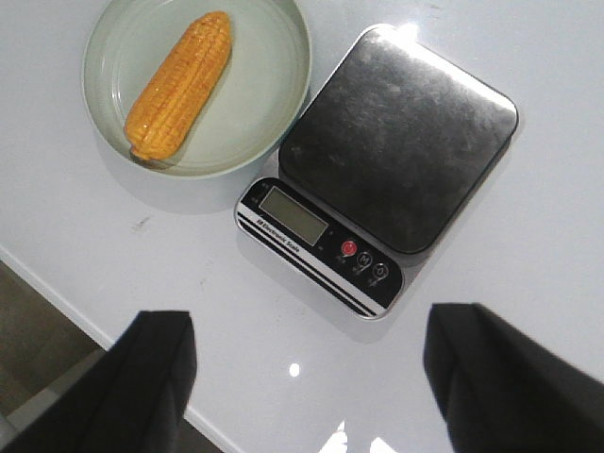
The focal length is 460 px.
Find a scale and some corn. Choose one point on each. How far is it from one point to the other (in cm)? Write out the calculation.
Scale: at (368, 179), depth ≈ 34.6 cm
Corn: at (162, 115), depth ≈ 36.7 cm
Difference in the image plane ≈ 16.7 cm
Depth difference = 36.7 - 34.6 = 2.1 cm
Distance = √(difference in the image plane² + depth difference²) = √(16.7² + 2.1²) = 16.8 cm
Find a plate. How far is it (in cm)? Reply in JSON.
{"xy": [257, 99], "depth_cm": 39.9}
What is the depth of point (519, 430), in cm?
7.2
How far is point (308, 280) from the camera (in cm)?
37.9
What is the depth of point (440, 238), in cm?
33.7
